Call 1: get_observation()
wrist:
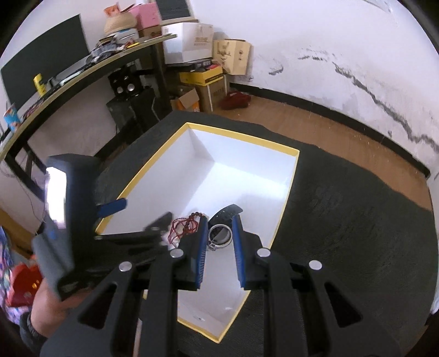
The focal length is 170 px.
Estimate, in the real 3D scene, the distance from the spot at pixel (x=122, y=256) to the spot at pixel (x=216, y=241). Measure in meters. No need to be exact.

0.17

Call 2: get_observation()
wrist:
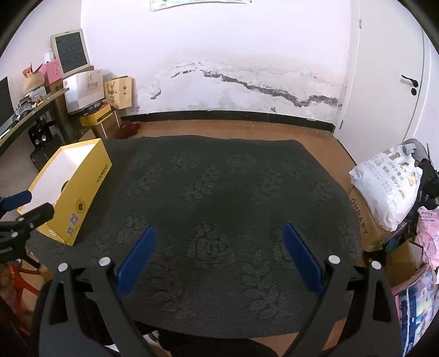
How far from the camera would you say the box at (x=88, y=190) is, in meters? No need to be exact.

0.35

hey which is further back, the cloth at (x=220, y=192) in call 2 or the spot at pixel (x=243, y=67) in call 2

spot at pixel (x=243, y=67) in call 2

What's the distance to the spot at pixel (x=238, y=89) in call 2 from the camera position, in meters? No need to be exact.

1.46

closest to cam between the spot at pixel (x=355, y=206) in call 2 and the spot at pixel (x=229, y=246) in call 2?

spot at pixel (x=229, y=246) in call 2

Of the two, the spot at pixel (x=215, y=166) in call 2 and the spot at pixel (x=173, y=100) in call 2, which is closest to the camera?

spot at pixel (x=215, y=166) in call 2

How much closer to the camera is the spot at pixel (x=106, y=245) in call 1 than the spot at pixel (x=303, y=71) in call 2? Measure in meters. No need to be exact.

1.11

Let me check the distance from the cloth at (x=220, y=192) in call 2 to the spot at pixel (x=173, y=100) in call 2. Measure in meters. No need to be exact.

1.52

